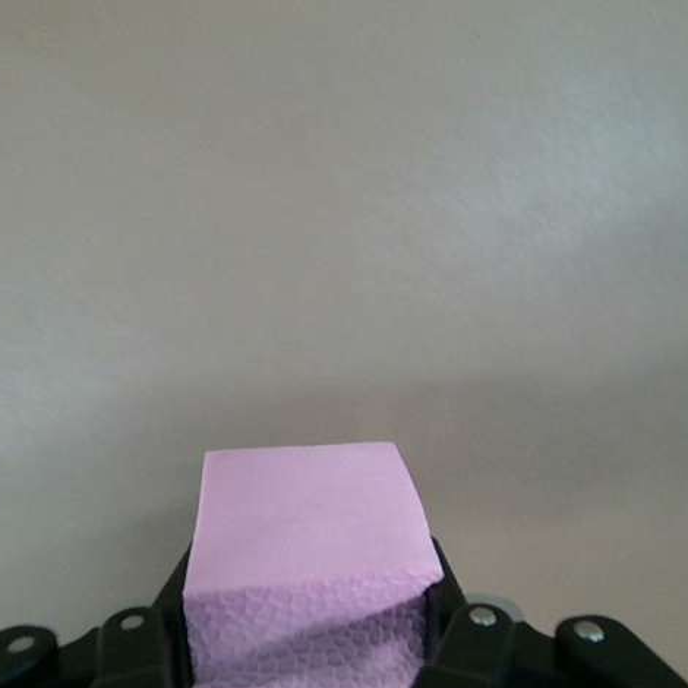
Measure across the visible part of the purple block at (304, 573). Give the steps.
Real span ≈ 5.7 cm
Edges: (188, 573), (441, 573)
Span in pixels = 441 − 188 = 253 px
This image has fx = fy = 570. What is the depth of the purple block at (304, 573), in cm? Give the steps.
Distance = focal length × real span / span in pixels = 570 × 5.7 / 253 = 12.8 cm
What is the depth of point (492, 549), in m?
0.282
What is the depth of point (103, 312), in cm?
27.6
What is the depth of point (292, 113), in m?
0.266
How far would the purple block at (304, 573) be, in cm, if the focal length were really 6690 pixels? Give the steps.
Distance = focal length × real span / span in pixels = 6690 × 5.7 / 253 = 150.7 cm
